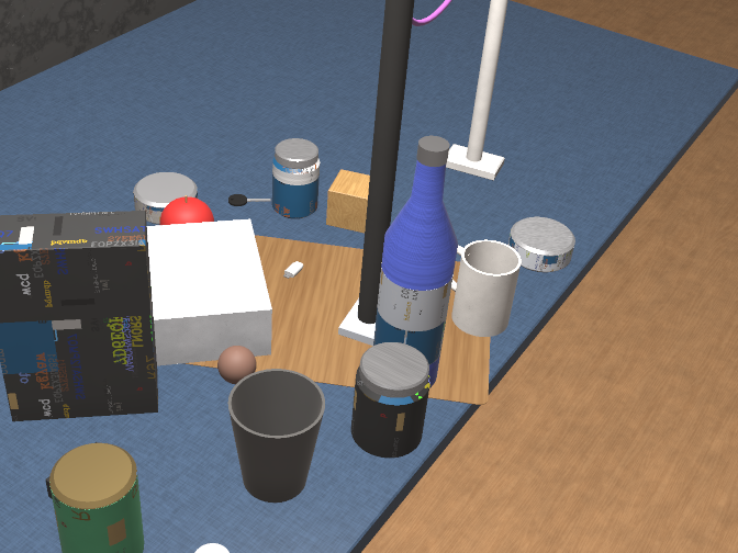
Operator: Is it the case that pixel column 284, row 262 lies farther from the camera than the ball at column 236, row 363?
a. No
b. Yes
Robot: b
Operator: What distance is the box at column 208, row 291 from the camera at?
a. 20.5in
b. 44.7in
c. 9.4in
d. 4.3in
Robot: b
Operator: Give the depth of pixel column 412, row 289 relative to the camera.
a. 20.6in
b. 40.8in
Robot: b
